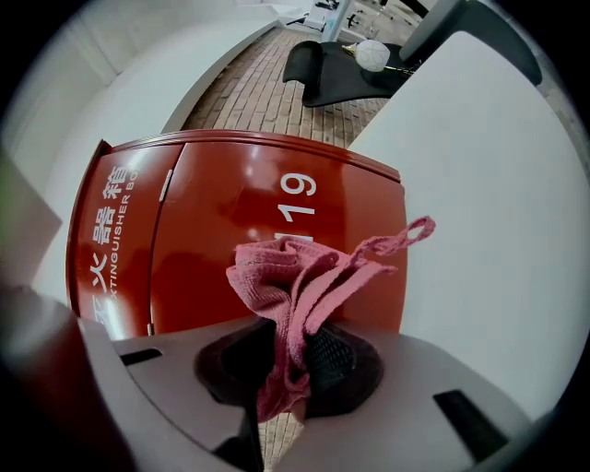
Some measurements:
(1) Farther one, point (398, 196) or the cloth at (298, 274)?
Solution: Point (398, 196).
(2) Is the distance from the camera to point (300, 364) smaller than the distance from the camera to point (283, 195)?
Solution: Yep.
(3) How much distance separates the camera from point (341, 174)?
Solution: Approximately 14.3 centimeters.
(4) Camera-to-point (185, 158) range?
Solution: Approximately 11.6 centimeters.
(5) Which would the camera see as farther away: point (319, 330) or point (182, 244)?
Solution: Point (182, 244).
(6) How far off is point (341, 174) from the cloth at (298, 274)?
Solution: Approximately 12.0 centimeters.
